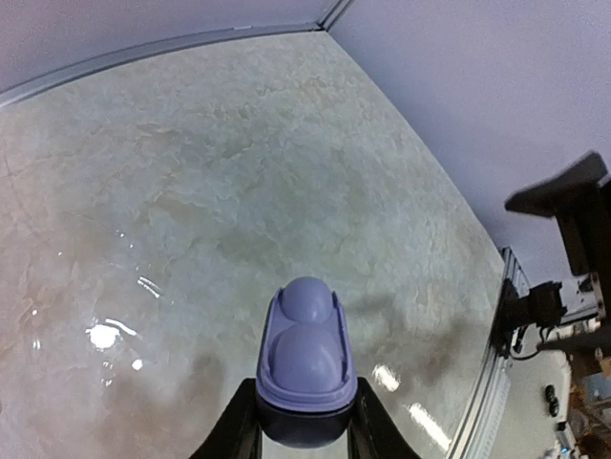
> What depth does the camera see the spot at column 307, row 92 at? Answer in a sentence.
It's 0.515 meters away.
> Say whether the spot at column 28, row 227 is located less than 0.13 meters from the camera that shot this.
no
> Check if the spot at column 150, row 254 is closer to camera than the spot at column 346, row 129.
yes
